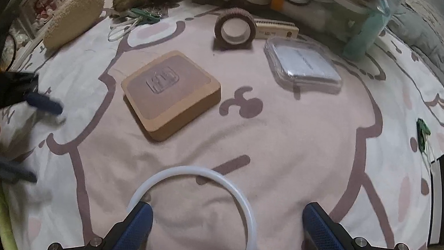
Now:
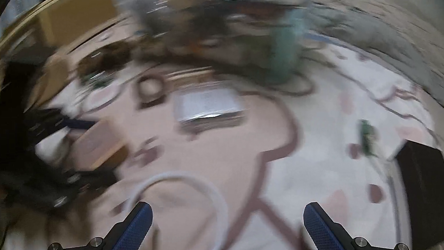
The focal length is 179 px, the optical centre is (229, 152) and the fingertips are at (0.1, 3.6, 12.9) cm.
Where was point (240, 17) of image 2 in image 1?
out of view
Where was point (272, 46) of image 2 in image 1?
[360, 25]
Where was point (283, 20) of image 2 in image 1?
[378, 6]
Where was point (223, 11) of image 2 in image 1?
out of view
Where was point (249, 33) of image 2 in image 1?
[344, 6]
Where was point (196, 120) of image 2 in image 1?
[301, 78]
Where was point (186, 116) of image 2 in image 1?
[289, 70]
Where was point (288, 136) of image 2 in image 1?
[375, 117]
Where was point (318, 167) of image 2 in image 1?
[396, 152]
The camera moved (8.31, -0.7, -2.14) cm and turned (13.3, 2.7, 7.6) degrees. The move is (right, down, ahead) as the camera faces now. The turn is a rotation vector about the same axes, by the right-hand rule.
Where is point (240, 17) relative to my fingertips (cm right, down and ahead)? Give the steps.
In image 1: out of view, so can't triangulate
Depth by eye ≈ 17.4 cm
Right of the camera ≈ 1.4 cm
Down from the camera ≈ -16.5 cm
From the fingertips = (right, down, depth) − fingertips = (1.4, -16.5, 17.4) − (0.1, 3.6, 12.9) = (1.3, -20.1, 4.5) cm
Would closing now pinch that exact spot? no
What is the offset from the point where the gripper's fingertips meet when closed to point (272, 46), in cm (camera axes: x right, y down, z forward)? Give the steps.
In image 1: (360, 25)
Lens distortion: too large to triangulate
Depth by eye ≈ 19.7 cm
Right of the camera ≈ 5.6 cm
Down from the camera ≈ -13.7 cm
From the fingertips = (right, down, depth) − fingertips = (5.6, -13.7, 19.7) − (0.1, 3.6, 12.9) = (5.5, -17.3, 6.8) cm
Would closing now pinch that exact spot? no
